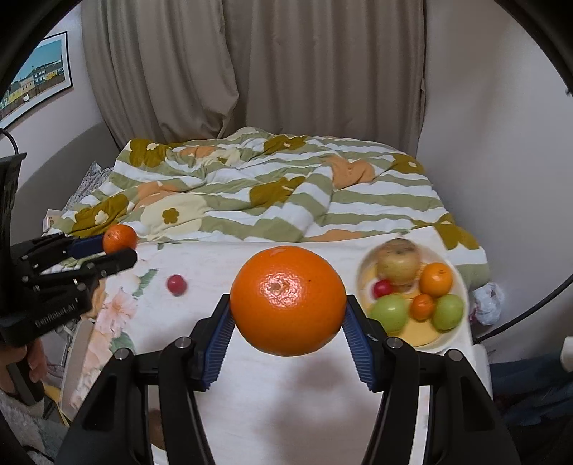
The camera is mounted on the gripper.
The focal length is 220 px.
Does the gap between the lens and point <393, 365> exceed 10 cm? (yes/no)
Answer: no
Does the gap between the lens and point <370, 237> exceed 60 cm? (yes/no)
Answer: no
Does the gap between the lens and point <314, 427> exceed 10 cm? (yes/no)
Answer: yes
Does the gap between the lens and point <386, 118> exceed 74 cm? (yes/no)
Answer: yes
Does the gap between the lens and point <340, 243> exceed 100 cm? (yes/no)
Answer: no
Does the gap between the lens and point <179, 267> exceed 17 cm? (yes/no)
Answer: yes
